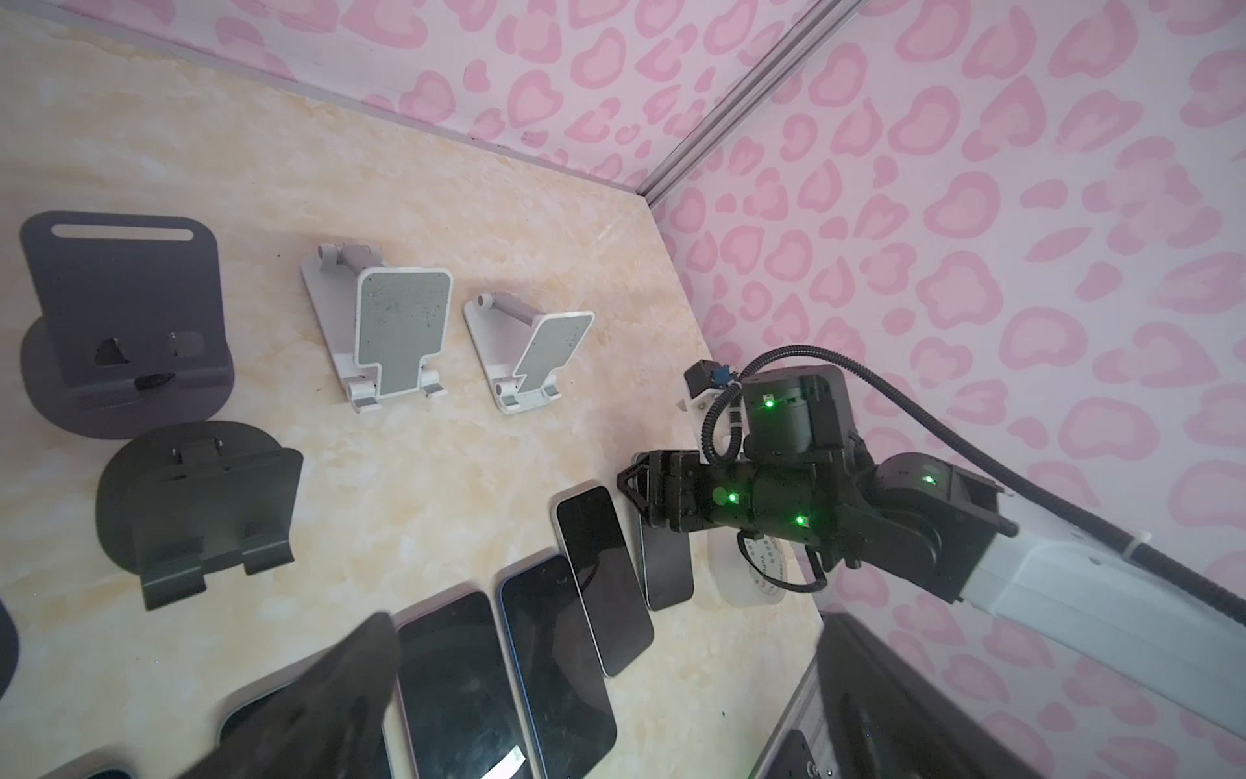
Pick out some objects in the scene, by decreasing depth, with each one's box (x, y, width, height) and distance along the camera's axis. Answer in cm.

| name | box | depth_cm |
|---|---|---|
| white phone stand | [464, 292, 130, 123] | 43.6 |
| black smartphone | [554, 486, 100, 191] | 41.1 |
| black smartphone | [498, 555, 119, 224] | 33.9 |
| white phone stand | [302, 244, 151, 168] | 29.0 |
| black smartphone | [397, 591, 135, 188] | 28.9 |
| dark gray phone stand | [96, 421, 206, 189] | 18.6 |

